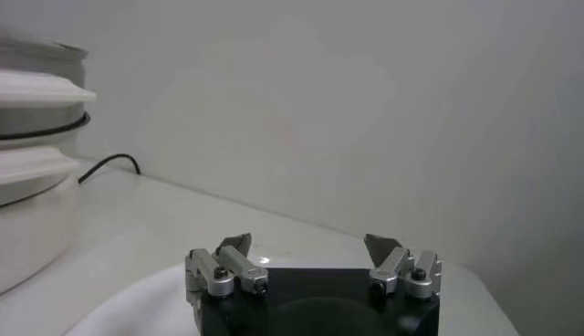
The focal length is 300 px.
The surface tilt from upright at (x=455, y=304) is 89°.
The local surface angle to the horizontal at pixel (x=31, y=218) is 87°.
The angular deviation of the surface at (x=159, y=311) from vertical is 70°.
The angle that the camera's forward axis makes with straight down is 74°.
